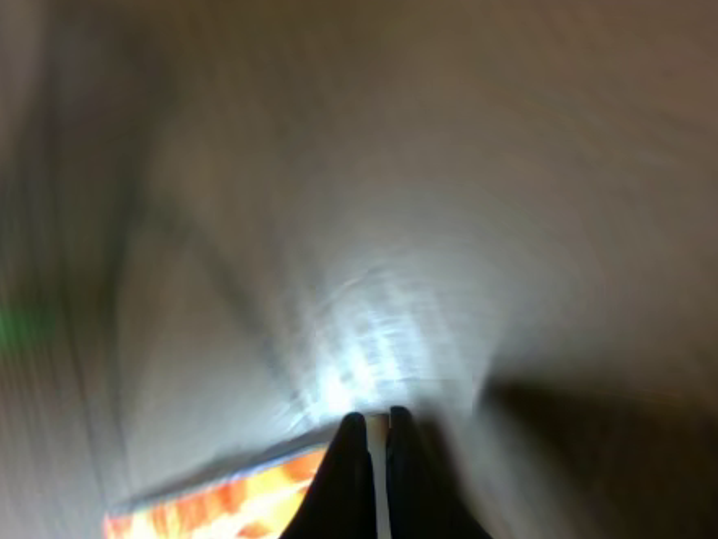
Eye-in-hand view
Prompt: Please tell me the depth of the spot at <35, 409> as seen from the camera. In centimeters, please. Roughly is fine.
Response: It's about 19 cm away.

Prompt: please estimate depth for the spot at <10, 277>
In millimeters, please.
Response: The depth is 202 mm.

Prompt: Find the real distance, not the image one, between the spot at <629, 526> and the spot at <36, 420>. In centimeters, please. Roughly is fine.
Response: My estimate is 19 cm.

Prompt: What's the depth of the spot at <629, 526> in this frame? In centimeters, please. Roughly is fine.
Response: I'd estimate 10 cm.

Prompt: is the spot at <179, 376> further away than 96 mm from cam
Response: Yes.

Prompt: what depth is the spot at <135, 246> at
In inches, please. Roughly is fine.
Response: It's 7 in away.

